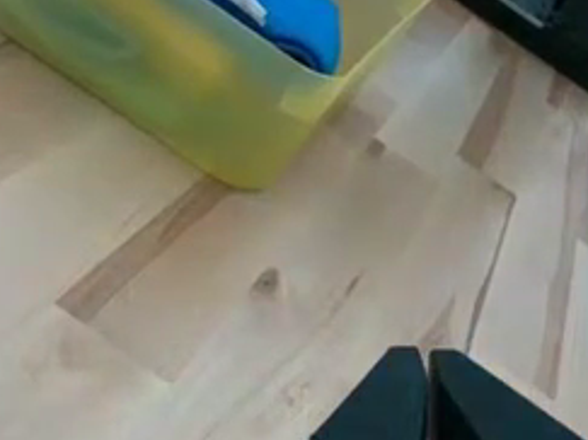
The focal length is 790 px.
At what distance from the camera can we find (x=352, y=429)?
0.08 m

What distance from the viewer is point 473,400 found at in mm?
84

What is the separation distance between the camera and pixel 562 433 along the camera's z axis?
0.07 m

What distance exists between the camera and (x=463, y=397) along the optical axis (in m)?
0.09
